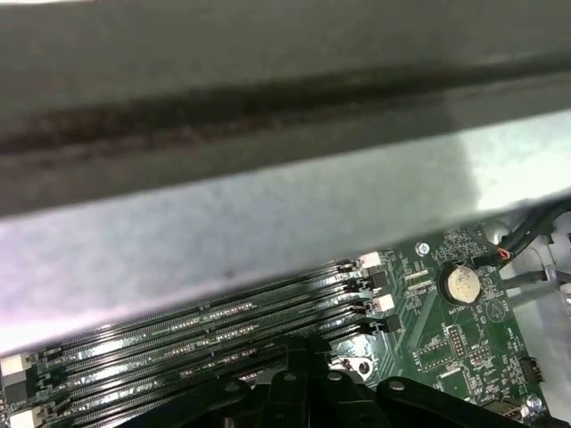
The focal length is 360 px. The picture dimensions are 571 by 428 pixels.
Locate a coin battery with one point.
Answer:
(462,283)

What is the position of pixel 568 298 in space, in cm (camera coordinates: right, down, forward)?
(17.9, 5.1, 22.0)

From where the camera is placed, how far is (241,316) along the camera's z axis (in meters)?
0.16

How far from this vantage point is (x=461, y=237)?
7.80 inches

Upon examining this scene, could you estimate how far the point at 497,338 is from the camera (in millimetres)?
191

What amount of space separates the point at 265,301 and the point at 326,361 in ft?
0.15

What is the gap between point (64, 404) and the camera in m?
0.14

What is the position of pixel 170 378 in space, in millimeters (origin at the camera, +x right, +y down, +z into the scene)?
(-48, 69, 151)

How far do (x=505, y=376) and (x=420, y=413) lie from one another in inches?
4.85

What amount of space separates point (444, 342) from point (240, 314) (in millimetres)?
108

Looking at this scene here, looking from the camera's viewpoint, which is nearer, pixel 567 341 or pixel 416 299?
pixel 416 299

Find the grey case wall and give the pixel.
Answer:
[268, 205]

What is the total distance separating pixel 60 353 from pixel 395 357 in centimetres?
15.1

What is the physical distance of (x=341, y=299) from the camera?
17.3 centimetres

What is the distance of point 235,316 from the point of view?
16.1 centimetres

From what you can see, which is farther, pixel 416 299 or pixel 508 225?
pixel 508 225

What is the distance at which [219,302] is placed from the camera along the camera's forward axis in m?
0.16

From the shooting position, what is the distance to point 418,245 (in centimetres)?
18.8
